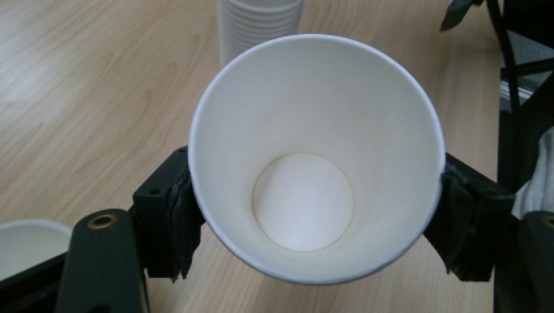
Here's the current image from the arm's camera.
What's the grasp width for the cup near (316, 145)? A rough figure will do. 0.07 metres
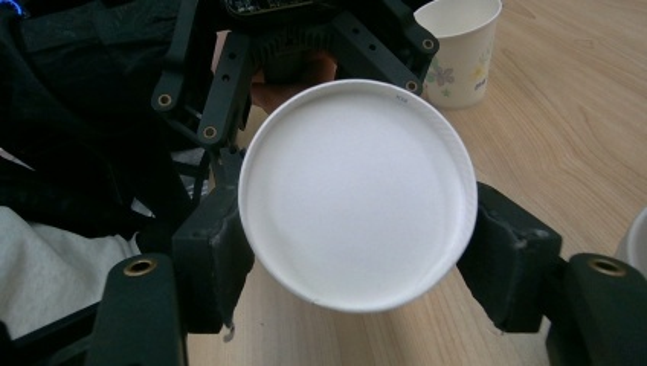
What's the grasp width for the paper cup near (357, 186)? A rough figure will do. 0.05 metres
